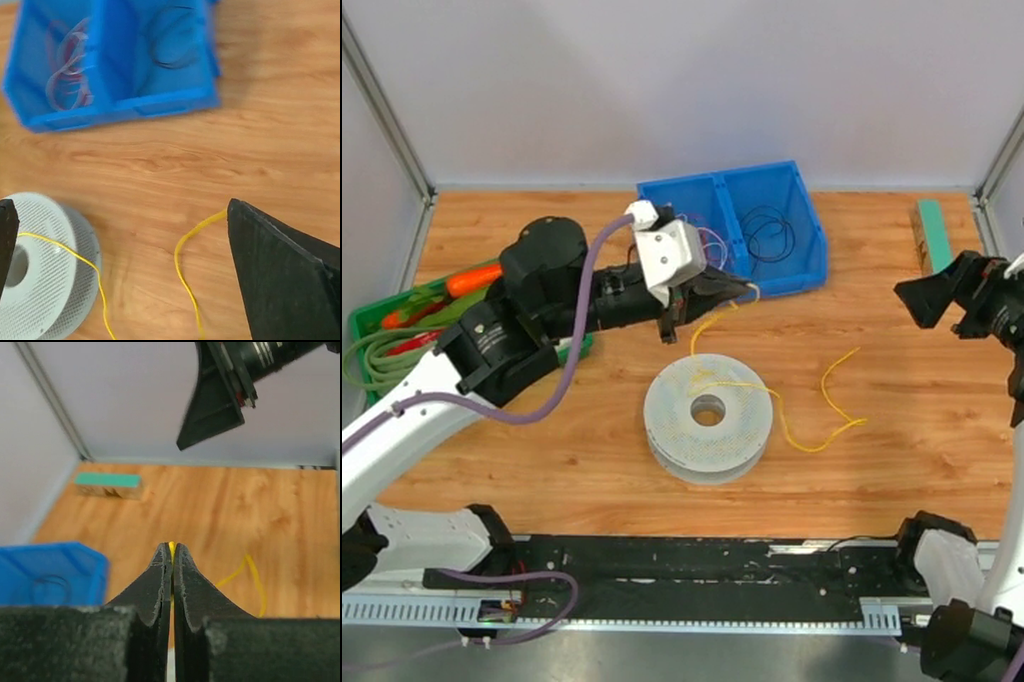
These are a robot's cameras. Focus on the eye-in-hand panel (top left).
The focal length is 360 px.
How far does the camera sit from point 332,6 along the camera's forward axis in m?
0.501

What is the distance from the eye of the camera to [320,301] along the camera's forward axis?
0.274ft

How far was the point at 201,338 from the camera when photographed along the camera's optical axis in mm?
408

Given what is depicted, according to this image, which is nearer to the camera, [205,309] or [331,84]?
[205,309]

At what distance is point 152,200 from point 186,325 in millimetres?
160

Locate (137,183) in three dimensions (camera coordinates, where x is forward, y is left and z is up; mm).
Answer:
(501, 46, -19)

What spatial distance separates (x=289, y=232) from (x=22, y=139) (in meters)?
0.580

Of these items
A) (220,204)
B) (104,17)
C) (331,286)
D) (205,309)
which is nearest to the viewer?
(331,286)

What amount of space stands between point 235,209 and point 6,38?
753 millimetres

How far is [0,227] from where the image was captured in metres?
0.123

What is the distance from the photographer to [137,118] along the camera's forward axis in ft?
1.677

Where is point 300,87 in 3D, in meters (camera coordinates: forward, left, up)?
(0.476, -0.164, 0.105)

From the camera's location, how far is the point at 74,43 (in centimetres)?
63.3

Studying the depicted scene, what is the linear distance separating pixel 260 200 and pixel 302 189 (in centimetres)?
4.7

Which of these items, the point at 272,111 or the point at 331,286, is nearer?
the point at 331,286

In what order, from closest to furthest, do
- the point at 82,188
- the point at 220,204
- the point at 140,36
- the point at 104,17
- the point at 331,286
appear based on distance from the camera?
1. the point at 331,286
2. the point at 220,204
3. the point at 104,17
4. the point at 82,188
5. the point at 140,36

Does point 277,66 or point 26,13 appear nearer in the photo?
point 277,66

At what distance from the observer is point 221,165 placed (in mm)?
472

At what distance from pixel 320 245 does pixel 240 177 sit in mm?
362

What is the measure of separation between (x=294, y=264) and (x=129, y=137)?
1.486 feet

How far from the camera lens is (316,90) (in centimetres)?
46.8

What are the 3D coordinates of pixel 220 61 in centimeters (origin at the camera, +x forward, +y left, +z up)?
(52.8, -7.1, 15.8)

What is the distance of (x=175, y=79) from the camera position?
539 millimetres
